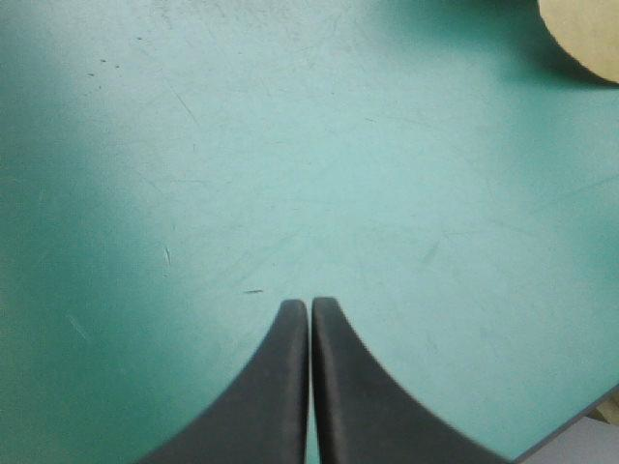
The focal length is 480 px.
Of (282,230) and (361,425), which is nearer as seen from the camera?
(361,425)

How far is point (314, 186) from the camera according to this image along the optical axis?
11.03 inches

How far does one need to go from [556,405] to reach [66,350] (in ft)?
0.776

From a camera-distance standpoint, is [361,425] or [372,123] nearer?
[361,425]

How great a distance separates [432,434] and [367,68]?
0.953 ft

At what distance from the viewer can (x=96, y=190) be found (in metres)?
0.268

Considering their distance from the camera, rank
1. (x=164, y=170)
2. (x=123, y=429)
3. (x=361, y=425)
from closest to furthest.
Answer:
(x=361, y=425)
(x=123, y=429)
(x=164, y=170)

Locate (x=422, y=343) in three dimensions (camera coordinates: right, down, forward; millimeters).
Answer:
(59, 69, 243)

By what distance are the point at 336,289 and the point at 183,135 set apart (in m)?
0.130

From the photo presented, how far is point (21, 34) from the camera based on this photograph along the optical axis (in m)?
0.316

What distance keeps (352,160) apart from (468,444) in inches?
9.29

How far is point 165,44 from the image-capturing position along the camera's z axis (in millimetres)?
321

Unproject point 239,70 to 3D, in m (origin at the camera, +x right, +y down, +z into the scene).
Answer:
(-0.044, -0.091, 0.316)

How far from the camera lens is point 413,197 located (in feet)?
0.922

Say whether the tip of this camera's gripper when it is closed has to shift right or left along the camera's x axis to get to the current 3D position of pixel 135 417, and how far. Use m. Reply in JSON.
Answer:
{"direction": "left", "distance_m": 0.079}

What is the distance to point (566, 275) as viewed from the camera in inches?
10.44

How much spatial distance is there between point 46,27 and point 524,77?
323 millimetres

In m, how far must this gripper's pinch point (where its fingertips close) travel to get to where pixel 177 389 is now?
0.133

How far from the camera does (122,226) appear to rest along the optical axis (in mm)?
260

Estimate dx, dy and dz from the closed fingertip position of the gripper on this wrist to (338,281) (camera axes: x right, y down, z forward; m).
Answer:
(0.016, 0.008, 0.134)

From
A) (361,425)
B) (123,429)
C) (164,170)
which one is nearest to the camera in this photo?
(361,425)

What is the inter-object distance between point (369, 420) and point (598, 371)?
22.9 centimetres

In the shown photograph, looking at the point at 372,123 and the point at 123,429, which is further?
the point at 372,123

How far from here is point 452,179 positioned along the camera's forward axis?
289 mm

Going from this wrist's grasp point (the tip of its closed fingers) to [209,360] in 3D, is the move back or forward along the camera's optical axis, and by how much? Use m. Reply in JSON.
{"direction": "forward", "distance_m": 0.112}

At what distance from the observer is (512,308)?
254mm

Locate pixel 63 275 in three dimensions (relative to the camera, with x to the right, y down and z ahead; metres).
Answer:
(-0.123, 0.035, 0.246)
